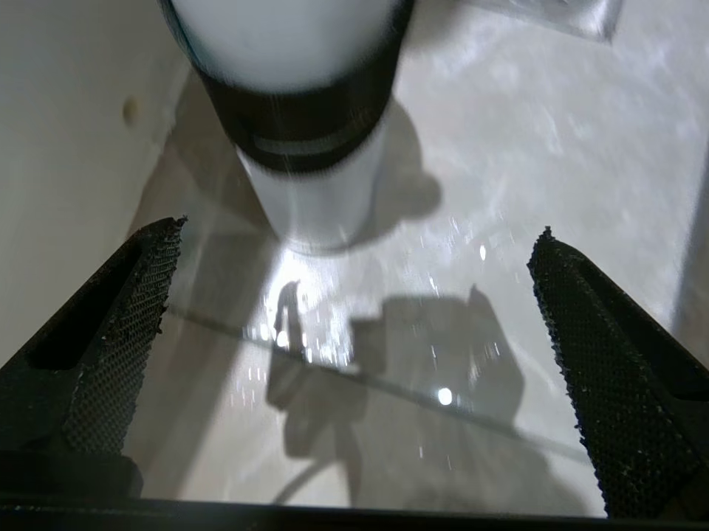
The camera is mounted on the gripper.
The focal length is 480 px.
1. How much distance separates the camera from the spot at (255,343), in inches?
10.4 inches
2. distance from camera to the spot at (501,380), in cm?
26.4 centimetres
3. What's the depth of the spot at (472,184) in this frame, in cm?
28.9 centimetres
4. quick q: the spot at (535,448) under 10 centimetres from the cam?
no
